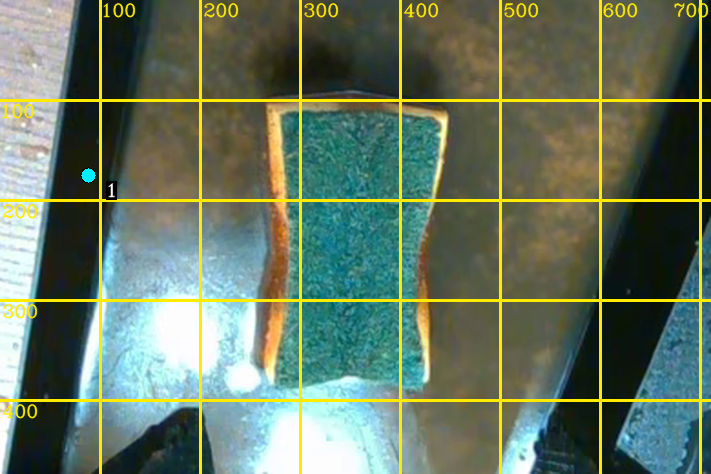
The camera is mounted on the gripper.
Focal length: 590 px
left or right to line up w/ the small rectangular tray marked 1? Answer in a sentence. The small rectangular tray marked 1 lies to the gripper's left.
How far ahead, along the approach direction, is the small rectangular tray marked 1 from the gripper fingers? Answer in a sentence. The approach depth from the fingertips to the small rectangular tray marked 1 is about 92 mm.
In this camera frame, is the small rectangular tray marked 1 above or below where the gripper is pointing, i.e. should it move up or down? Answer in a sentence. To line up on the small rectangular tray marked 1, the camera view shows the gripper should go up.
